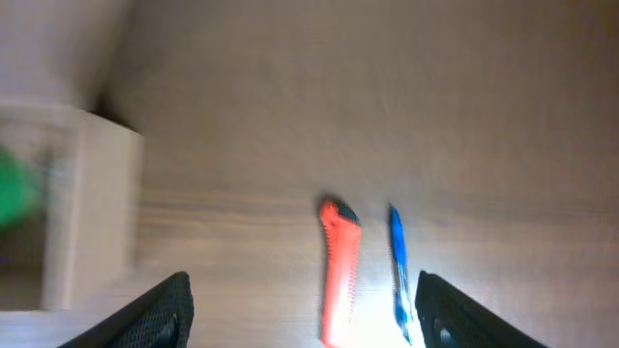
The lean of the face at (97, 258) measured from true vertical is 3 deg.
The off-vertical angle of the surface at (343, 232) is 82 deg.
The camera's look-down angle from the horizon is 82 deg.
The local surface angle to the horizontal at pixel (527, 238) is 0 deg.
